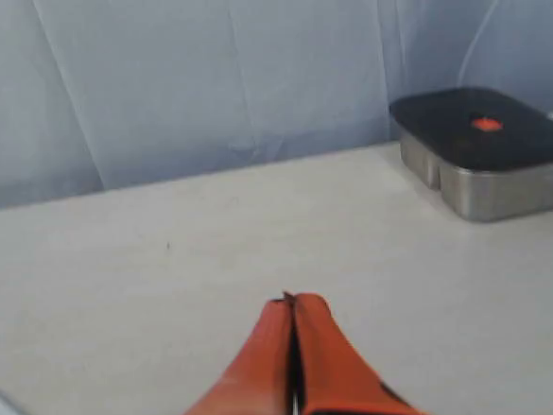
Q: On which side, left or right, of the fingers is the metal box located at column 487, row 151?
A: Right.
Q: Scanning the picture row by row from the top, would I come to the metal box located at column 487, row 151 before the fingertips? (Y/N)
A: Y.
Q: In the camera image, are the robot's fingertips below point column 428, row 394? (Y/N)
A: N.
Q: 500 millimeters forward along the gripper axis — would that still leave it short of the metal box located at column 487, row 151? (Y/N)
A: N.
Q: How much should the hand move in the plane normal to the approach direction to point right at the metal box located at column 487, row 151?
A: Right: 208 millimeters, down: 43 millimeters.
